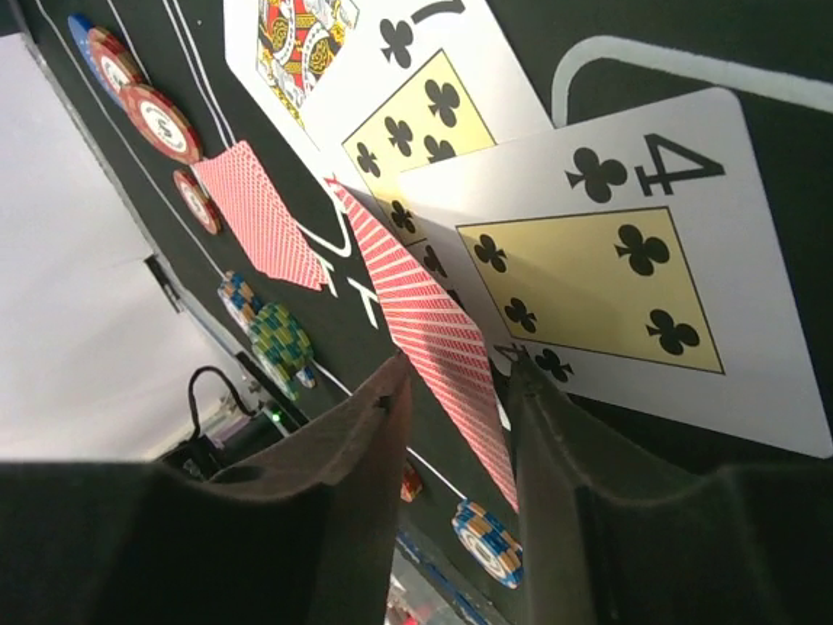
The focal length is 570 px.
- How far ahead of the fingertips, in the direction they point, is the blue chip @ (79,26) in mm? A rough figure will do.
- ~203 mm
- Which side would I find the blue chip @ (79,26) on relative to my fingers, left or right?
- Left
